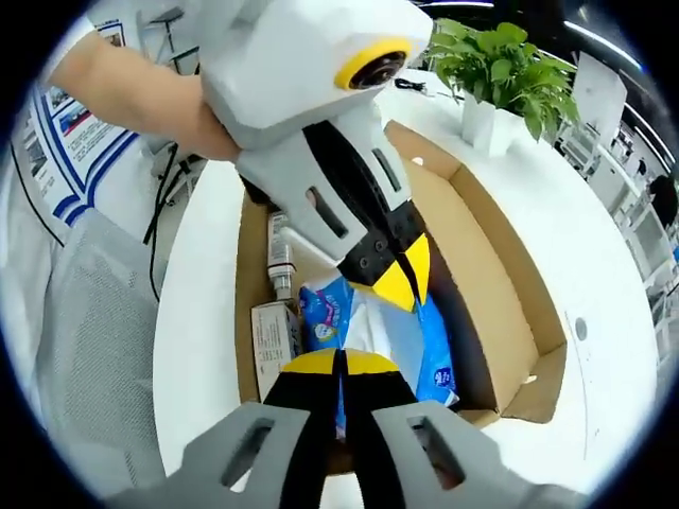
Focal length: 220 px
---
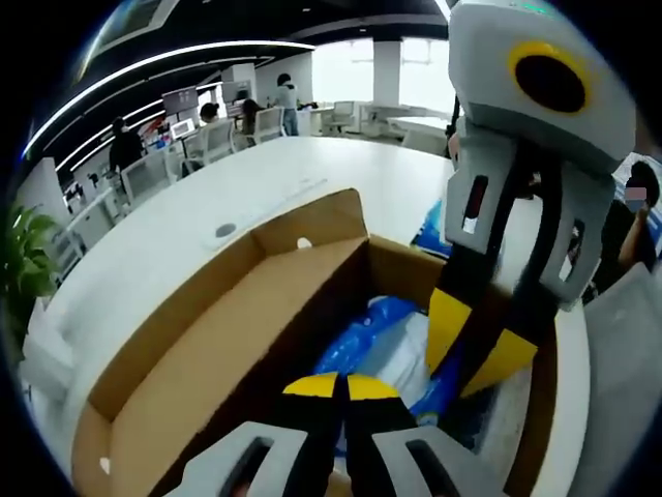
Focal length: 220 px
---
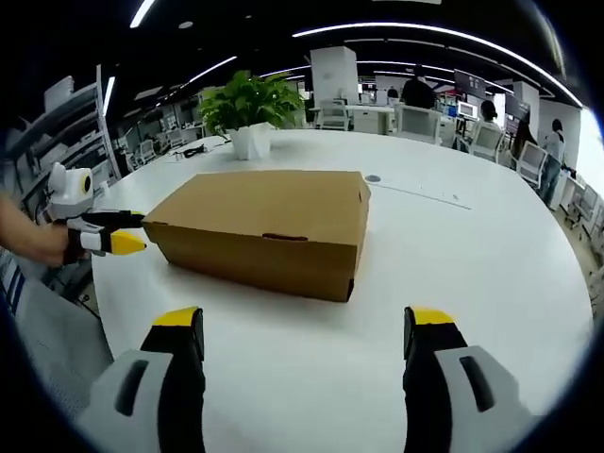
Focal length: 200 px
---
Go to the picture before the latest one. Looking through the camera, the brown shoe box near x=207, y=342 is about 13.2 centimetres away.
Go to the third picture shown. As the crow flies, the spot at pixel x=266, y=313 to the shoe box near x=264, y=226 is 10.1 centimetres.
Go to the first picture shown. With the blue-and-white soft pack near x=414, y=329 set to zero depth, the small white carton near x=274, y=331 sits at 2.1 centimetres.
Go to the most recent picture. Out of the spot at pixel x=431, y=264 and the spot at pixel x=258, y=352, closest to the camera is the spot at pixel x=258, y=352.
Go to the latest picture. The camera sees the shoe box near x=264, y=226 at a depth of 17.9 centimetres.
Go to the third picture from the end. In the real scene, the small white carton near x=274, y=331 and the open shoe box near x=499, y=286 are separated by 21.4 centimetres, point to point.
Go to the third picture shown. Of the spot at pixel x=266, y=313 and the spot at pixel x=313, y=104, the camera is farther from the spot at pixel x=313, y=104.
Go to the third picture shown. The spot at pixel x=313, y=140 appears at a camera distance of 83.8 centimetres.
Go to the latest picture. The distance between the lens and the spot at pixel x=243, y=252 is 19.1 centimetres.
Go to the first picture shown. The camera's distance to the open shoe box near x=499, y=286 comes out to 18.4 centimetres.
